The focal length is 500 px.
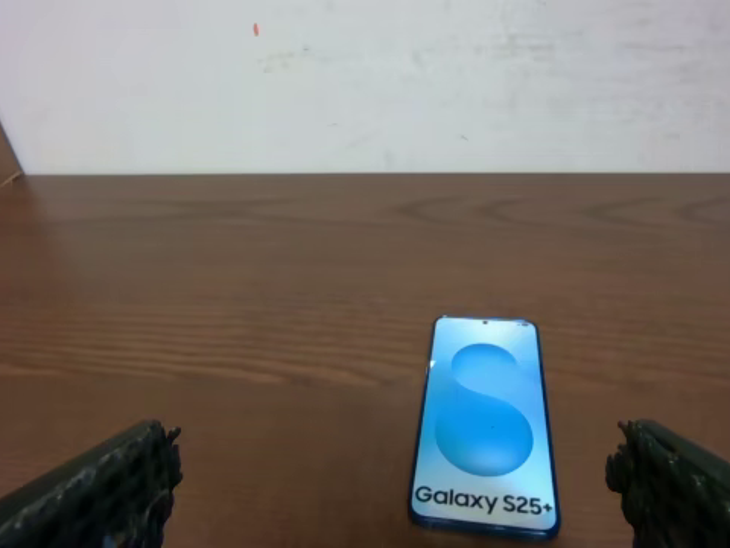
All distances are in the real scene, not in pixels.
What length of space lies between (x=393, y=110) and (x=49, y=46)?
0.399 metres

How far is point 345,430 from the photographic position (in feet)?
0.971

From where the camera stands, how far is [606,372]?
318 millimetres

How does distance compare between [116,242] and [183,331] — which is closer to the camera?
[183,331]

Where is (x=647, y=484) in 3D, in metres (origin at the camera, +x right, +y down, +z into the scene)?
(0.048, 0.036, 0.081)

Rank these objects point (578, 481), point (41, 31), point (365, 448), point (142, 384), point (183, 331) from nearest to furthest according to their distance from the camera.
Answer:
point (578, 481) → point (365, 448) → point (142, 384) → point (183, 331) → point (41, 31)

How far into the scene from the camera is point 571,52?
0.514 metres

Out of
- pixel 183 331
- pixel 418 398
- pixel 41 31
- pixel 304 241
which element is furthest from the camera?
pixel 41 31

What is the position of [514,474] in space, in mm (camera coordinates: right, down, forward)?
(78, 105, 254)

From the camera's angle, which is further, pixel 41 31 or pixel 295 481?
pixel 41 31

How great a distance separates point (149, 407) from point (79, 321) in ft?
0.415

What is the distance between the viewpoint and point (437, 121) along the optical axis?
57.1 cm

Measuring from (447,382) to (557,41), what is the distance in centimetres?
40.3

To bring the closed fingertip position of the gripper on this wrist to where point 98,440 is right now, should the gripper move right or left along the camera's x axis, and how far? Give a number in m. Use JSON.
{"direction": "left", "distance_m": 0.164}

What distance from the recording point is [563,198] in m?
0.530

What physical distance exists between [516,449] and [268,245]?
30.5cm

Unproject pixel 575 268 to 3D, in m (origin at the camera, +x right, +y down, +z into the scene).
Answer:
(0.183, -0.005, 0.419)

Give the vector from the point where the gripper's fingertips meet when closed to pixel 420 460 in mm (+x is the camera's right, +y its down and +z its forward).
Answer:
(26, 67, 171)

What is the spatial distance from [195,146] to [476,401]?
1.603 ft

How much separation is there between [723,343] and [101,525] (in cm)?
38.7

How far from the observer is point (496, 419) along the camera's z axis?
11.14 inches

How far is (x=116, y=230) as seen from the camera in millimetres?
529

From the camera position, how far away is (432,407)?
29.5 cm

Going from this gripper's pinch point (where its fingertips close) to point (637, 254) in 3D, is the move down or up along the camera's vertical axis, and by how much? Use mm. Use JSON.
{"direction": "up", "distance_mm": 51}

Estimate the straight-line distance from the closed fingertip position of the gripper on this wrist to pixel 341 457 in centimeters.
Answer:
19.9

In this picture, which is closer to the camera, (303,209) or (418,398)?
(418,398)

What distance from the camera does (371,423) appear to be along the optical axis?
0.299 meters
